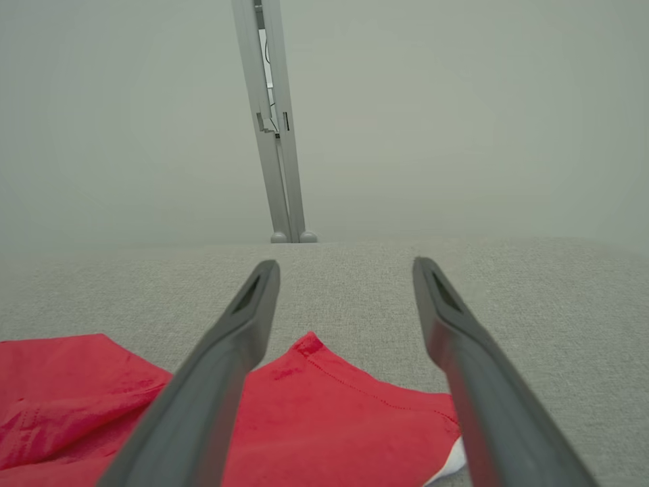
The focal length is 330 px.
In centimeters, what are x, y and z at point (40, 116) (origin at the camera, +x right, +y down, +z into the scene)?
(-60.4, -27.0, 70.9)

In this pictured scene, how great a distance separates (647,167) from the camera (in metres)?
0.617

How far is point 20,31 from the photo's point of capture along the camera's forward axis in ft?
2.056

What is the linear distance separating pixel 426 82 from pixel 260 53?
1.006 ft

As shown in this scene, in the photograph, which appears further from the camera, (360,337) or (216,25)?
(216,25)

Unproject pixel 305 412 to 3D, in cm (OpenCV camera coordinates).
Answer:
(-1.2, 11.5, 22.8)

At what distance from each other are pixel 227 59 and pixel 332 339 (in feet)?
1.851

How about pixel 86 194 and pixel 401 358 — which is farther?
pixel 86 194

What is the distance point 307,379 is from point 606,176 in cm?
72.8

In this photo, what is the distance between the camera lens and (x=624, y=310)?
298 mm

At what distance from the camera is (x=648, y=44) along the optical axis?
523 millimetres

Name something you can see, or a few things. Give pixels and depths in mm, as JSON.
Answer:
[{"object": "garment", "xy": [36, 399], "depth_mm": 211}]

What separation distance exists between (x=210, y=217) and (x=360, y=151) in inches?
14.79

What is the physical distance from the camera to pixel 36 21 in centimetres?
61.5

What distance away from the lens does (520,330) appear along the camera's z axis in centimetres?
28.5

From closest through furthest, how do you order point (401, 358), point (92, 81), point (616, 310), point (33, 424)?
point (33, 424) < point (401, 358) < point (616, 310) < point (92, 81)

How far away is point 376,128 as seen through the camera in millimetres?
645

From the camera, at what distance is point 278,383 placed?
0.822 ft
